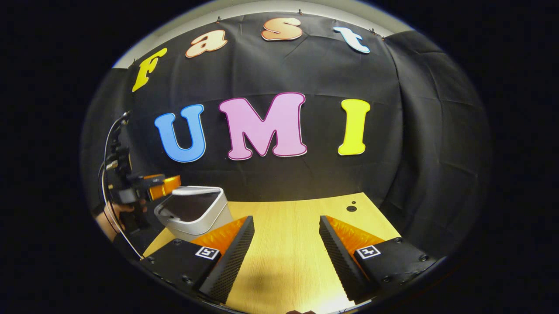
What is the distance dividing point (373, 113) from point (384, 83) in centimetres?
23.2

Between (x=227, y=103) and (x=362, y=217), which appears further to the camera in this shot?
(x=362, y=217)

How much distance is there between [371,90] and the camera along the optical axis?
0.482 m

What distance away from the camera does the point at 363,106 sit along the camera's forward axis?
0.521m

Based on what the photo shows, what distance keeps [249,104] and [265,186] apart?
1.495 ft

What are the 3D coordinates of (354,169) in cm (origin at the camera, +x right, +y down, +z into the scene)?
(39.1, 5.0, 66.8)

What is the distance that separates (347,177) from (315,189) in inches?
7.62

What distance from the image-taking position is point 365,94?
0.495 metres

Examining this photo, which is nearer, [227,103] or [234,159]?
[227,103]

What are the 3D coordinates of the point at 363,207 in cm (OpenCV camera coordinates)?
(44.8, 28.7, 62.3)

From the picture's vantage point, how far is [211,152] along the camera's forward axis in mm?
594

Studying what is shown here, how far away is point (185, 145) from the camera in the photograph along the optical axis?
0.562 meters

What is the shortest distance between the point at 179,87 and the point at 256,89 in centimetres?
39.6

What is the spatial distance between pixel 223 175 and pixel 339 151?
582 millimetres

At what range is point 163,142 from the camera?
0.512 meters

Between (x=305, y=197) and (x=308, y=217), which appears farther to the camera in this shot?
(x=305, y=197)

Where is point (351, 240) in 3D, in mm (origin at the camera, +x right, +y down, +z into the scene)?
(56, 71, 81)

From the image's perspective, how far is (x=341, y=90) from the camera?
1.615ft

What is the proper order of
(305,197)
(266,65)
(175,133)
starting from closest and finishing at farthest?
(266,65) → (175,133) → (305,197)

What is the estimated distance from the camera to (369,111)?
20.92 inches

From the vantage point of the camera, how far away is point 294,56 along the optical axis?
0.421m

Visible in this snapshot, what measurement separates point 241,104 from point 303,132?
0.959 ft

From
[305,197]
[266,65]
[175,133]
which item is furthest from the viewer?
[305,197]
